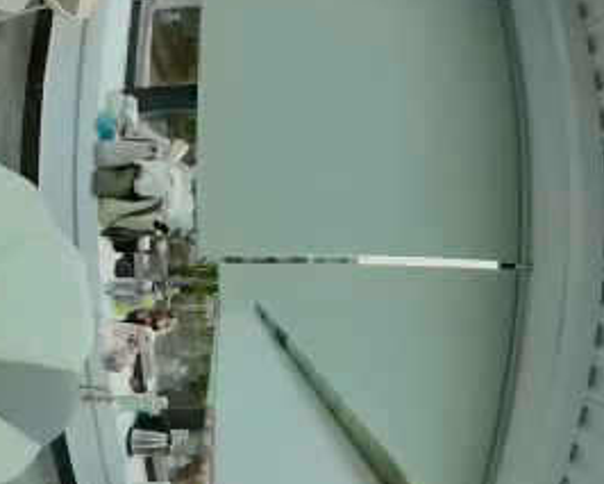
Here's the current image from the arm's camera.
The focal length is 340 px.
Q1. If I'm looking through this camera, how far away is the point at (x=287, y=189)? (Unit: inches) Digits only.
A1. 51

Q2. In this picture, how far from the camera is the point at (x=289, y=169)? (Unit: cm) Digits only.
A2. 129

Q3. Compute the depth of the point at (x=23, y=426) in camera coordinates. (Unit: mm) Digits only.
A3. 590

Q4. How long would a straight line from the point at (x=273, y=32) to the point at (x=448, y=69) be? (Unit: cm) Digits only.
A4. 69

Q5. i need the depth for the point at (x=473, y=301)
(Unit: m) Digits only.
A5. 1.37

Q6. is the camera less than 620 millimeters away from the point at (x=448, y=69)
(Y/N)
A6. N

